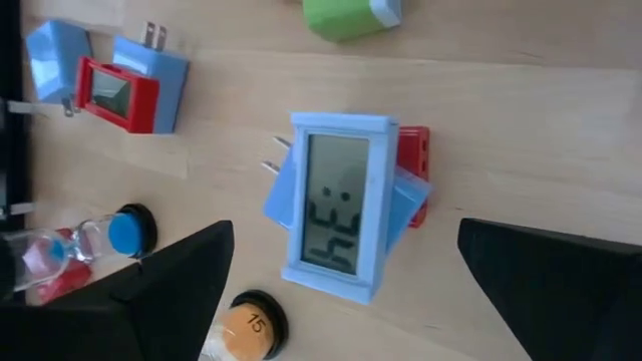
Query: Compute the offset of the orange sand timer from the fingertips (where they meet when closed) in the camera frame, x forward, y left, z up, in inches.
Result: (3.5, 2.1, -2.7)
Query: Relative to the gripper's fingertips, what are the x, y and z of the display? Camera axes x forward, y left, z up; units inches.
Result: (0.1, 0.2, 0.4)
